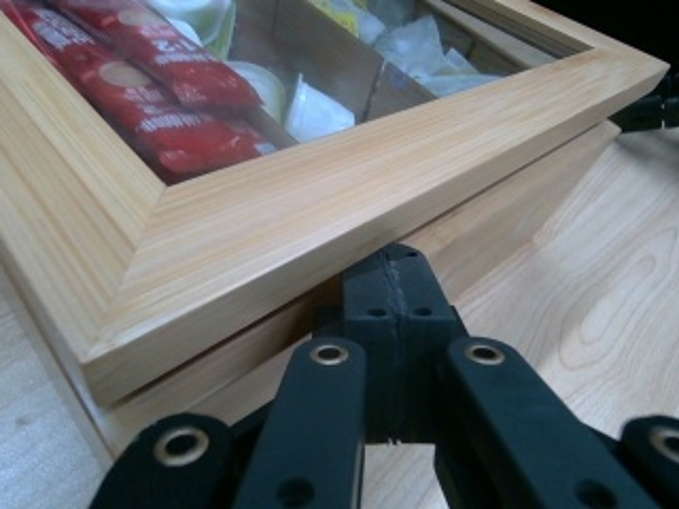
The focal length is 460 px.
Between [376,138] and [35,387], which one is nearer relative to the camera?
[376,138]

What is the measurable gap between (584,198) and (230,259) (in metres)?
0.295

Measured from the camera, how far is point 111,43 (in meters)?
0.143

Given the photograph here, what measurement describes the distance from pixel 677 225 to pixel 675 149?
0.406ft

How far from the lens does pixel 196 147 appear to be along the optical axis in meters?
0.118

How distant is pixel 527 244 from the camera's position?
10.07 inches

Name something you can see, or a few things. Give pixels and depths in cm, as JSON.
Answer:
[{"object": "tea box", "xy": [234, 244], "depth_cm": 7.5}]

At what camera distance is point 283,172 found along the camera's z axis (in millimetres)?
90

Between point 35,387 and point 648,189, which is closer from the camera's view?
point 35,387

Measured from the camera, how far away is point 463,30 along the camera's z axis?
226 millimetres

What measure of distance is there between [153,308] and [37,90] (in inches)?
2.37

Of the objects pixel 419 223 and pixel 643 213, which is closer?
pixel 419 223

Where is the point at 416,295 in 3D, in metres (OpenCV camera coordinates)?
(0.014, 0.008, 0.085)

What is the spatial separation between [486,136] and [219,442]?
10.1 cm

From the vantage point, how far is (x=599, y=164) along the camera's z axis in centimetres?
34.1

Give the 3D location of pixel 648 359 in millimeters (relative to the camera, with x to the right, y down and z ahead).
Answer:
(149, 51, 223)

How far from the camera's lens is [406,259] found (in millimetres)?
98

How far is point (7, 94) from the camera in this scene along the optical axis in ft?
0.291
